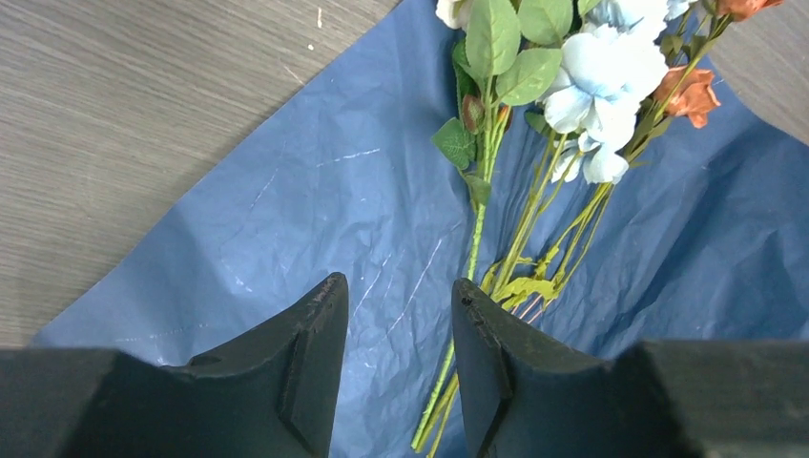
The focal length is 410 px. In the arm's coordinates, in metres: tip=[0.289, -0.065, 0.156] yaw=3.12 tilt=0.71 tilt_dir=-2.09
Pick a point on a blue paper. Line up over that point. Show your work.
Blue paper: pixel (332, 196)
Where the gripper would land: (321, 207)
Offset right in the picture: about 0.008 m
Offset up in the picture: about 0.007 m
Picture right, in the arm's axes = (cos(yaw), sin(yaw)) = (cos(3.12), sin(3.12)) = (-1.000, 0.022)
Picture up, in the arm's axes = (-sin(yaw), cos(yaw)) = (-0.022, -1.000)
Move = offset right * picture right + offset up * picture up = 0.008 * (-1.000, 0.022) + 0.007 * (-0.022, -1.000) = (-0.008, -0.007) m
New position = tip + move = (0.289, -0.065) + (-0.008, -0.007) = (0.281, -0.072) m
Distance to move = sqrt((-0.008)^2 + (-0.007)^2) = 0.011 m
Lined up already (within 0.02 m)? 0.011 < 0.02, so yes
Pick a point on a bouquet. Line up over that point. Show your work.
Bouquet: pixel (585, 59)
Where the gripper would land: (321, 207)
Offset right in the picture: about 0.146 m
Offset up in the picture: about 0.091 m
Picture right, in the arm's axes = (cos(yaw), sin(yaw)) = (cos(3.12), sin(3.12)) = (-1.000, 0.022)
Picture up, in the arm's axes = (-sin(yaw), cos(yaw)) = (-0.022, -1.000)
Move = offset right * picture right + offset up * picture up = 0.146 * (-1.000, 0.022) + 0.091 * (-0.022, -1.000) = (-0.148, -0.088) m
New position = tip + move = (0.289, -0.065) + (-0.148, -0.088) = (0.141, -0.153) m
Distance to move = sqrt((-0.148)^2 + (-0.088)^2) = 0.172 m
Lined up already (within 0.02 m)? 0.172 >= 0.02, so no
